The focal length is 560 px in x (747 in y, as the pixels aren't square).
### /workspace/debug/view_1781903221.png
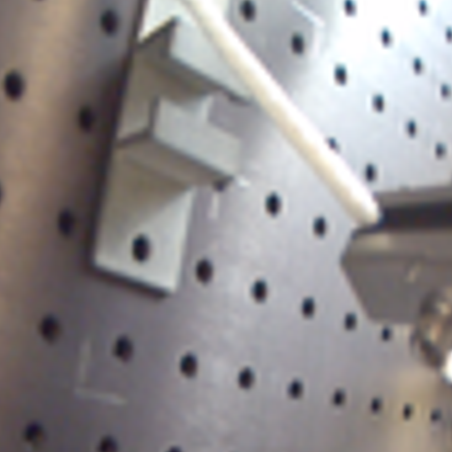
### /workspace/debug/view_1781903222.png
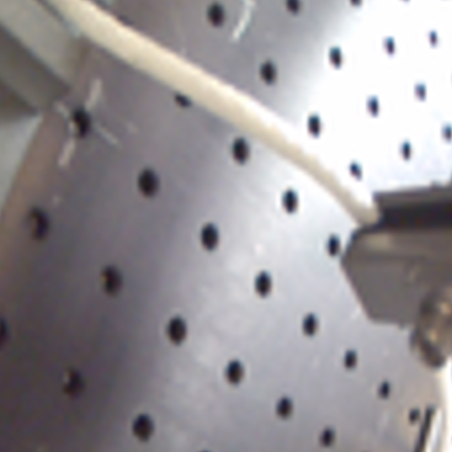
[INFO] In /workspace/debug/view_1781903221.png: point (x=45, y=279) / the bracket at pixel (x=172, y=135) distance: 4.8 centimeters
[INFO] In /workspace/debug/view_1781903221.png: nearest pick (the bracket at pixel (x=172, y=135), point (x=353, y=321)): The bracket at pixel (x=172, y=135)
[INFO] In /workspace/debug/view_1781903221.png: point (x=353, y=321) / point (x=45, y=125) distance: 13.7 centimeters
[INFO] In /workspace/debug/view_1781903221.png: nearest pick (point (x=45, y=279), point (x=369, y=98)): Point (x=45, y=279)
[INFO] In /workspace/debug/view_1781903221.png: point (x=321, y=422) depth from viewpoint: 21.3 centimeters
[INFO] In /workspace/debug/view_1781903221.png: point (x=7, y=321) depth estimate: 14.8 centimeters
